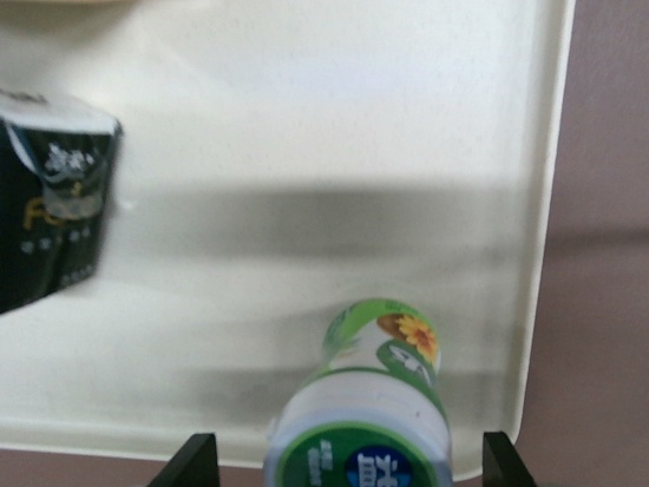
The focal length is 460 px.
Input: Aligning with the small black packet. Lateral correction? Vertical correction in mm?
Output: 105 to the left, then 81 up
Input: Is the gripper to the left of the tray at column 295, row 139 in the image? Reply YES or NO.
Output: NO
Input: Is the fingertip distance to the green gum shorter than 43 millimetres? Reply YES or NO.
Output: YES
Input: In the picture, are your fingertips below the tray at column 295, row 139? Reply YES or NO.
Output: YES
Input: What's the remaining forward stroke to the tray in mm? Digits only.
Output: 36
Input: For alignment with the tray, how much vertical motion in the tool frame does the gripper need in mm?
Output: 105 up
